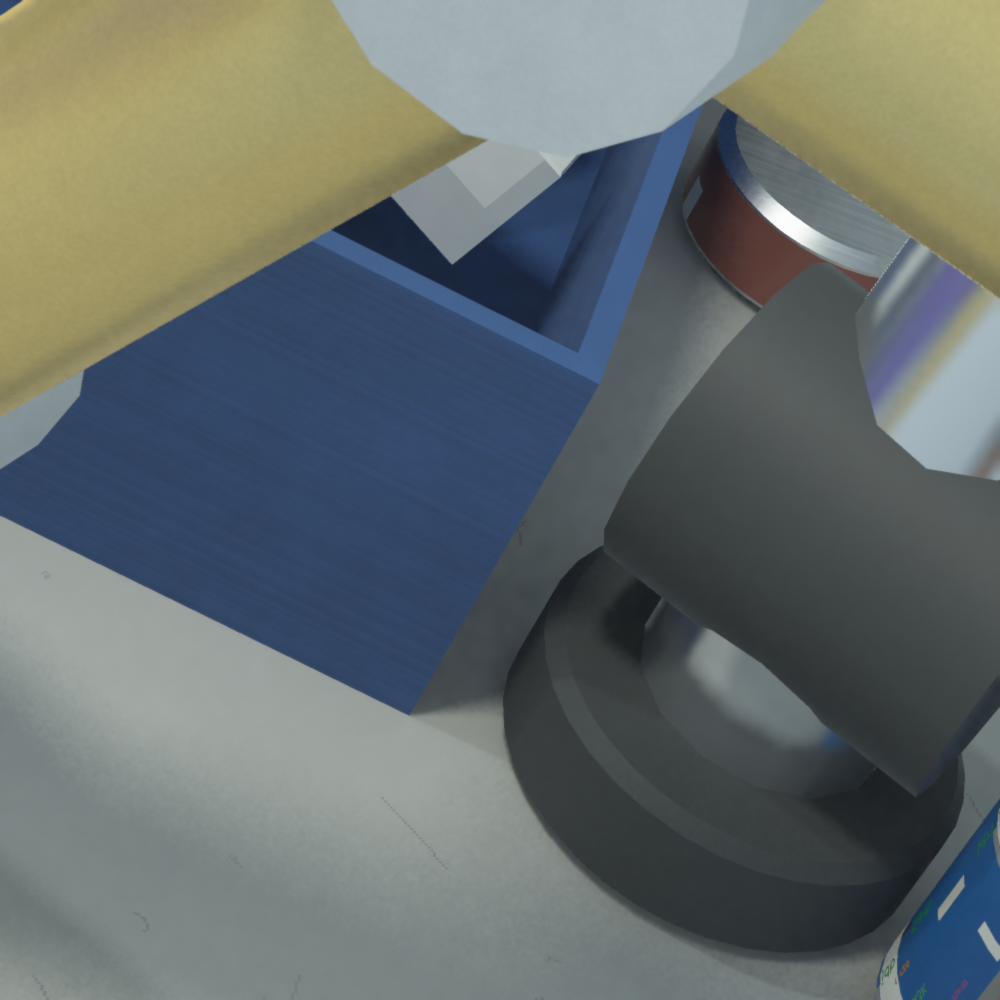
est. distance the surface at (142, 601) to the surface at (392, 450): 0.08 meters
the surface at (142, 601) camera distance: 0.96 meters
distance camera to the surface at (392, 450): 0.93 meters
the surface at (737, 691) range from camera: 0.94 meters
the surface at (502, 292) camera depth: 1.11 meters
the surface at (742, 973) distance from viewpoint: 0.96 meters
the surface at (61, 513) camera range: 0.96 meters
